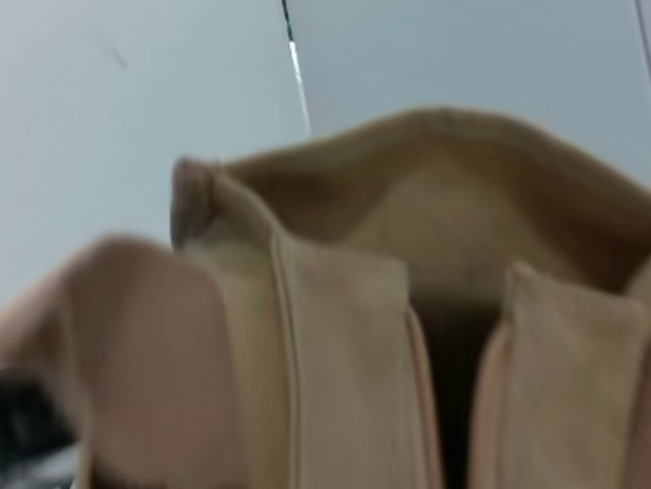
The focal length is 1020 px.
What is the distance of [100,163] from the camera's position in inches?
32.94

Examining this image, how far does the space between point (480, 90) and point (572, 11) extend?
107 mm

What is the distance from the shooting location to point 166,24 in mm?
862

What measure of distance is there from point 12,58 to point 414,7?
318 millimetres

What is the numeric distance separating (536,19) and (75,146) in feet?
1.272

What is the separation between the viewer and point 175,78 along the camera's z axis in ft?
2.835

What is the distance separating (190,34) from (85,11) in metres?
0.089

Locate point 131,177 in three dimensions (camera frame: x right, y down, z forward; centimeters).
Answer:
(-16.0, -5.5, 84.8)

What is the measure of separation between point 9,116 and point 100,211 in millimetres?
103

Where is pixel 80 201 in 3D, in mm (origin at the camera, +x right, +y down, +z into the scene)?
(-197, -35, 830)

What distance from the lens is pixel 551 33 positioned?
2.090 ft

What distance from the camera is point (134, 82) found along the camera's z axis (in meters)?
0.850

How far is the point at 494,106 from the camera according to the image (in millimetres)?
701

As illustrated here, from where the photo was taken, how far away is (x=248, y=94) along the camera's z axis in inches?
35.16

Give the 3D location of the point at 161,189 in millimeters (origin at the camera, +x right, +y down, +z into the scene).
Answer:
(-137, -46, 858)

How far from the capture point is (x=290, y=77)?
910 millimetres

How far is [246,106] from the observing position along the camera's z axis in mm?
892
